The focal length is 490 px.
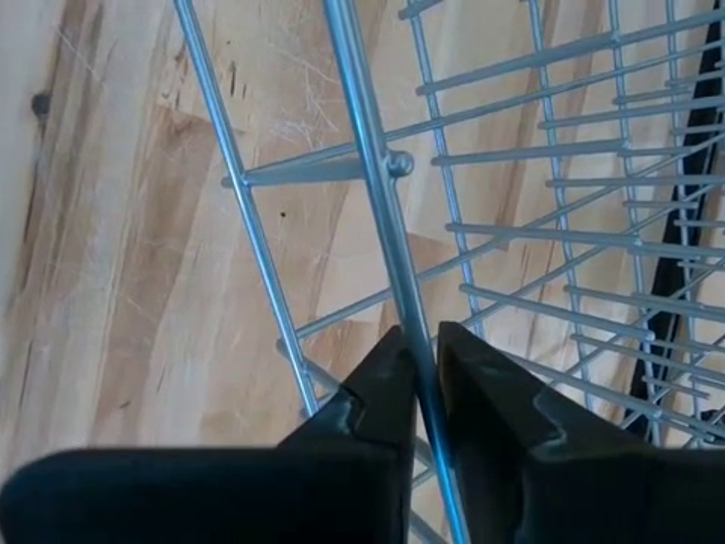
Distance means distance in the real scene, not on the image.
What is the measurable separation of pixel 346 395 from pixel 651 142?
406 millimetres

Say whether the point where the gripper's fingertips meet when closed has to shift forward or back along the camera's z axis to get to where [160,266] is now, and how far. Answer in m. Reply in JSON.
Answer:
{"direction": "forward", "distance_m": 0.101}

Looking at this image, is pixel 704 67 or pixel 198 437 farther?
pixel 704 67

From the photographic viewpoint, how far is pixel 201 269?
0.718 feet

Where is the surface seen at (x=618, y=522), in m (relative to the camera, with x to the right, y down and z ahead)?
(0.022, 0.022, 0.041)

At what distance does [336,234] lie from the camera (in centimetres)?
25.1

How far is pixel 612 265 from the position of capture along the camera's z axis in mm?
376

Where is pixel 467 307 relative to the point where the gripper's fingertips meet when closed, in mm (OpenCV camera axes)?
(52, 4, 195)

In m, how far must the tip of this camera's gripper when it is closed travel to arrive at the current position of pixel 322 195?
0.150

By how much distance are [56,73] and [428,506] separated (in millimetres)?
300

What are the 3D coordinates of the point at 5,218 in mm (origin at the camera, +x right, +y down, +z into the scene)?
(-131, -20, 181)

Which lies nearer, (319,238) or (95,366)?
(95,366)

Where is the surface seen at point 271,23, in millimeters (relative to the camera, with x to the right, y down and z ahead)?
(-41, -112, 220)

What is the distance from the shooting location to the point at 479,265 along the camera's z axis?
0.305m

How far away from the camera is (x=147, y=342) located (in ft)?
0.693

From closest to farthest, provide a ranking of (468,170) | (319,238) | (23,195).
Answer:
(23,195) < (319,238) < (468,170)

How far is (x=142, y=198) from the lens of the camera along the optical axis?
20.3 centimetres

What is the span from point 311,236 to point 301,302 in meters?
0.034

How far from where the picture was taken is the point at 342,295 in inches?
10.12

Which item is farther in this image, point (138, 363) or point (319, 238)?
point (319, 238)

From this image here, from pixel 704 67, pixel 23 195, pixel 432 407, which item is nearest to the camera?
pixel 432 407

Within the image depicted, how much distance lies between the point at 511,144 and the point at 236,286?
0.626 feet

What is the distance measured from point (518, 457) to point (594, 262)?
341 millimetres

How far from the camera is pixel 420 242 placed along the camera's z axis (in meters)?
0.279

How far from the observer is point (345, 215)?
0.252 m

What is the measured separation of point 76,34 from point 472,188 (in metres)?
0.209

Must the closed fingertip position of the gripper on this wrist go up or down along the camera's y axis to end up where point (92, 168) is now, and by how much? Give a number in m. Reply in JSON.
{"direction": "up", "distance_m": 0.058}
